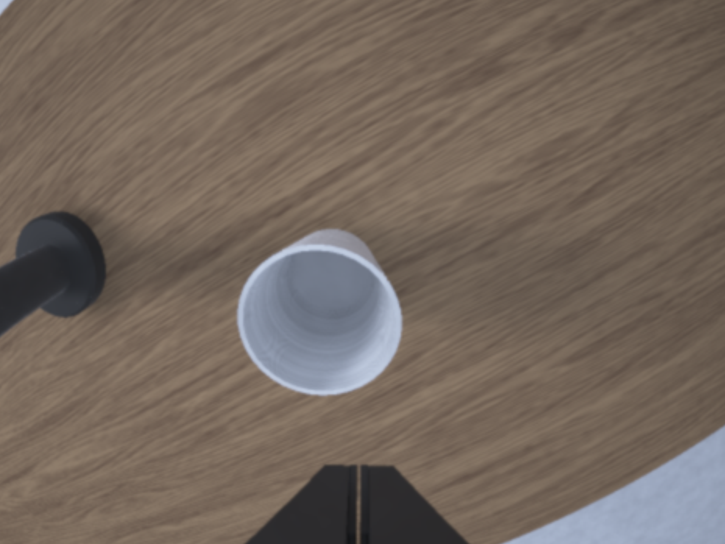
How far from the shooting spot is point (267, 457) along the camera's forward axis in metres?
0.40

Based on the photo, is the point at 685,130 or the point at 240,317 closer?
the point at 240,317

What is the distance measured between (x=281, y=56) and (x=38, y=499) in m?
0.59

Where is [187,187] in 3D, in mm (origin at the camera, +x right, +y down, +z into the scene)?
(-128, -63, 323)

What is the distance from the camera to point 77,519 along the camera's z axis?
450 mm

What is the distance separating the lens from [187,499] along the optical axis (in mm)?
423

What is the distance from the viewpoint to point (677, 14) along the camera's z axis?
26.8 cm

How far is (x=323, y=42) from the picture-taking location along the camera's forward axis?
0.29 meters

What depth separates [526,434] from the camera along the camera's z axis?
38.6 cm

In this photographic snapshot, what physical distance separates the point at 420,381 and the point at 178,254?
21.7 cm

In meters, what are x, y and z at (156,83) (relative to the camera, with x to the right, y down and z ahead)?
(-0.149, -0.139, 0.298)

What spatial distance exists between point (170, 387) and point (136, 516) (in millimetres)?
210

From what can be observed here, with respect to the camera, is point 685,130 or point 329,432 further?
point 329,432

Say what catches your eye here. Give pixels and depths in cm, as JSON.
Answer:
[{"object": "cup", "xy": [320, 315], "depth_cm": 33.6}]

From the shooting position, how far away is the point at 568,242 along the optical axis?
0.33 metres

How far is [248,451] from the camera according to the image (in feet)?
1.30

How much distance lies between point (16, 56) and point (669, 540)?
2482 mm

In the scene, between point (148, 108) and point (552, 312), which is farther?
point (552, 312)
